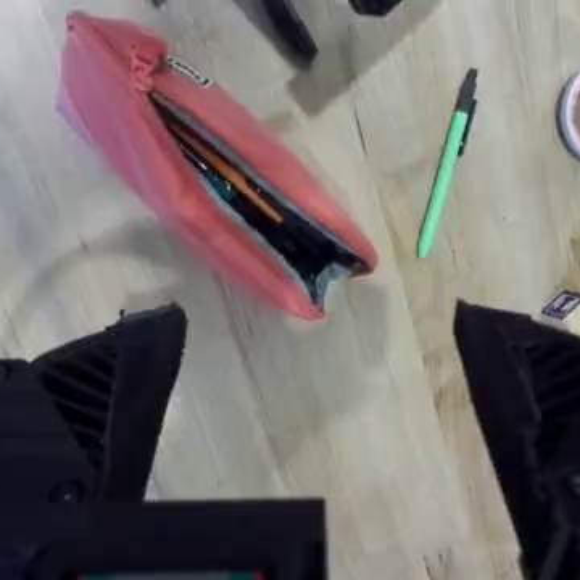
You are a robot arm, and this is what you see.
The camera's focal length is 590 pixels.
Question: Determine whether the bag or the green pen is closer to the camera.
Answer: I'd say the bag.

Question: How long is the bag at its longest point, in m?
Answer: I'd put the bag at 0.209m.

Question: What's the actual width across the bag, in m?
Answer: 0.083m wide.

